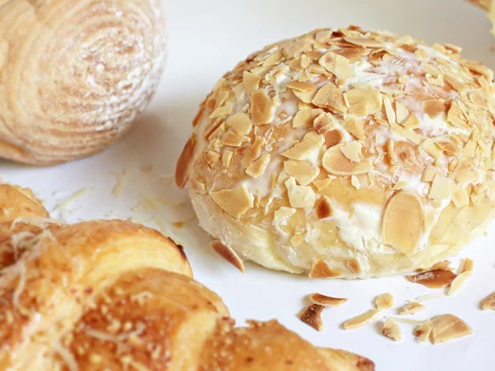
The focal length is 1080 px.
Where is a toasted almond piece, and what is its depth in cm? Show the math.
Location: (403, 222)
Edges: (402, 252), (405, 192)
Span in pixels = sqrt((405 - 402)^2 + (252 - 192)^2) = 60 px
Physical span: about 1.7 cm
Depth = focal length * physical span / span in pixels = 1080 * 1.7 / 60 = 30.6 cm
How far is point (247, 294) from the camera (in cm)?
31.6
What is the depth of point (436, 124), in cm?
31.4
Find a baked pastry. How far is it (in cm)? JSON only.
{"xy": [350, 155], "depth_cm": 30.5}
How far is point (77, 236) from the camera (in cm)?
26.1
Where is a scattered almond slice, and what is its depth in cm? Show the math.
Location: (433, 278)
Edges: (407, 278), (455, 276)
Span in pixels = sqrt((455 - 407)^2 + (278 - 276)^2) = 48 px
Physical span: about 1.4 cm
Depth = focal length * physical span / span in pixels = 1080 * 1.4 / 48 = 31.5 cm
